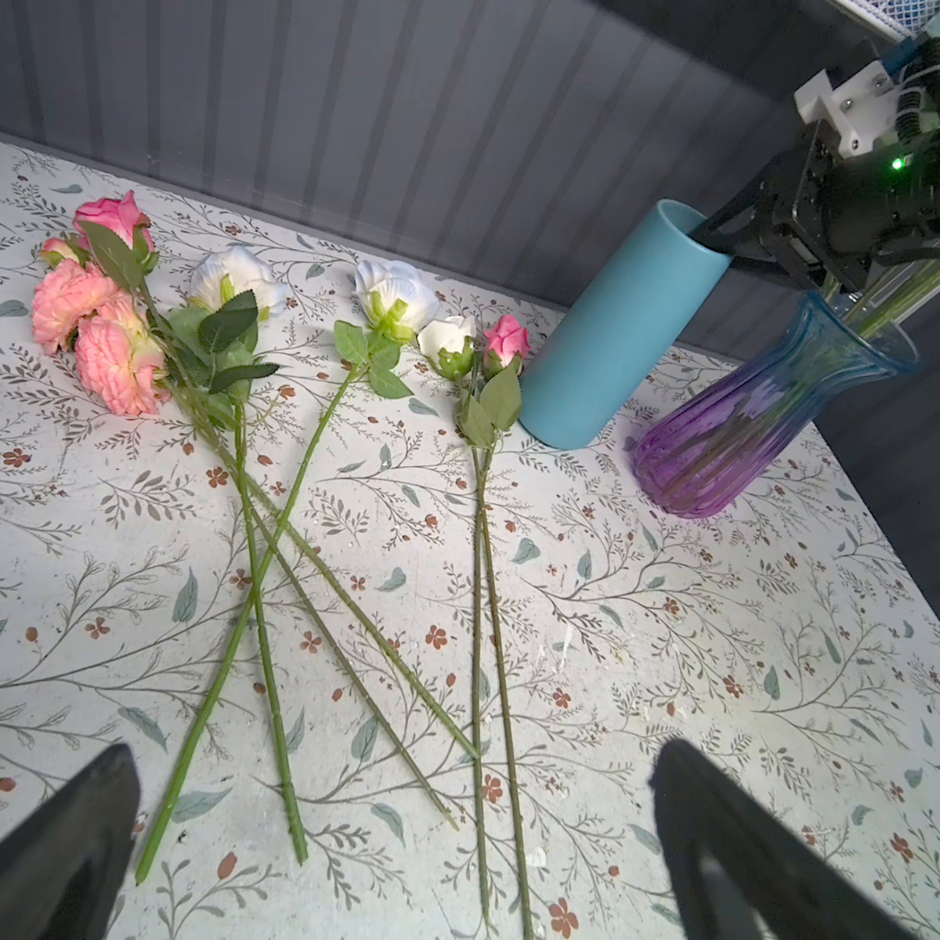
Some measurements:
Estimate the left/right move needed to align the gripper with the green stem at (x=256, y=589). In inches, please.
left by 3.4 inches

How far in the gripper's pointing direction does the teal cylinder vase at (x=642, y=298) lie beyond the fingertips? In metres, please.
about 0.381 metres

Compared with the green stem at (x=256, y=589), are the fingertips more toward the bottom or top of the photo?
bottom

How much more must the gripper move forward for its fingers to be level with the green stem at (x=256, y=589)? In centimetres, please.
about 21.3 centimetres

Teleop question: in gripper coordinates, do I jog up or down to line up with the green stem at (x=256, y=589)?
down

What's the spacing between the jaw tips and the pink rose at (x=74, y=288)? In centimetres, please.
about 40.1 centimetres

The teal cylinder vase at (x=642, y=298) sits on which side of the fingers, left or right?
right

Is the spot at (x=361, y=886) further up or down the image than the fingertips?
down

